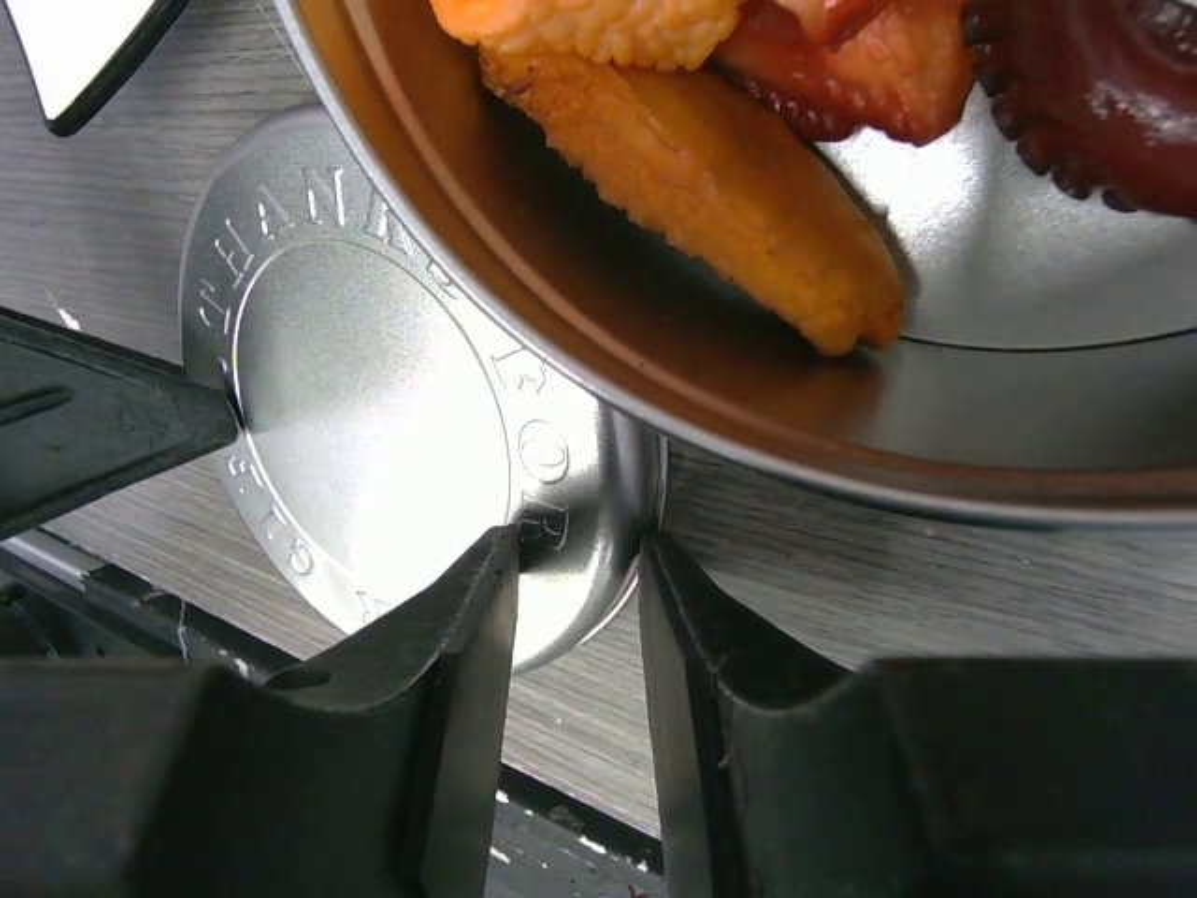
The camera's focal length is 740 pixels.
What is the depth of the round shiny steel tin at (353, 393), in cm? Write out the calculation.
True size ≈ 12.9 cm
Opposite edges: (190, 234), (596, 629)
Apparent size = sqrt((596 - 190)^2 + (629 - 234)^2) = 566 px
Depth = focal length * true size / apparent size = 740 * 12.9 / 566 = 16.9 cm
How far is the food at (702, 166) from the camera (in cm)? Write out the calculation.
True size ≈ 5.4 cm
Opposite edges: (542, 54), (902, 306)
Apparent size = sqrt((902 - 542)^2 + (306 - 54)^2) = 439 px
Depth = focal length * true size / apparent size = 740 * 5.4 / 439 = 9.1 cm
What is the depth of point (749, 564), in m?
0.141
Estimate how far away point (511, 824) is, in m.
0.211
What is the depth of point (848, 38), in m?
0.078
